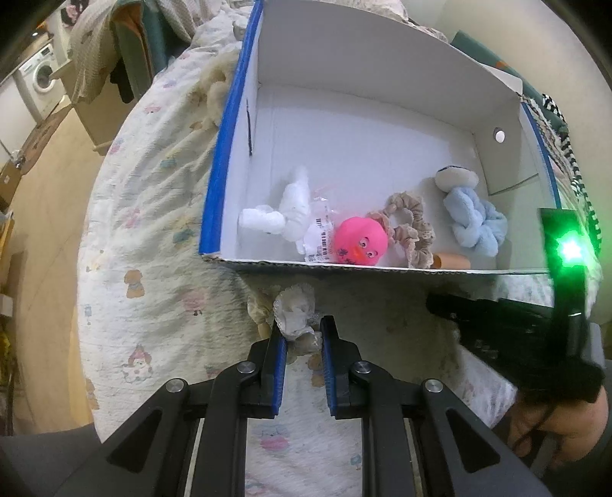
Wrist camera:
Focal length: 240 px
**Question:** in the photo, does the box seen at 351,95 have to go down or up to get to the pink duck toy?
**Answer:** Down.

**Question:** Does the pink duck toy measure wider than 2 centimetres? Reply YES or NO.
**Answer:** YES.

